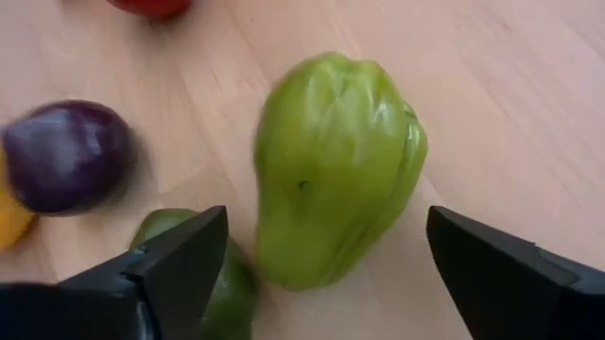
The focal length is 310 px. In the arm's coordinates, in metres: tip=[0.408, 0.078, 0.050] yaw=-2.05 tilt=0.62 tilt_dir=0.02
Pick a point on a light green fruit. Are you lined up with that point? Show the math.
Light green fruit: at (337, 170)
Spot straight below the gripper: (338, 222)
Gap right in the image: about 0.001 m
Gap up in the image: about 0.019 m
Image right, in the arm's axes = (cos(yaw), sin(yaw)) = (cos(-2.05), sin(-2.05)) = (-0.461, -0.887)
Image up, in the arm's axes = (-sin(yaw), cos(yaw)) = (0.887, -0.461)
Move = gap right * image right + gap up * image up = 0.001 * (-0.461, -0.887) + 0.019 * (0.887, -0.461) = (0.016, -0.010) m
Target = tip + move = (0.408, 0.078) + (0.016, -0.010) = (0.424, 0.068) m
Length of the move = sqrt(0.016^2 + (-0.010)^2) = 0.019 m
Lined up (within 0.02 m)? 0.019 < 0.02, so yes
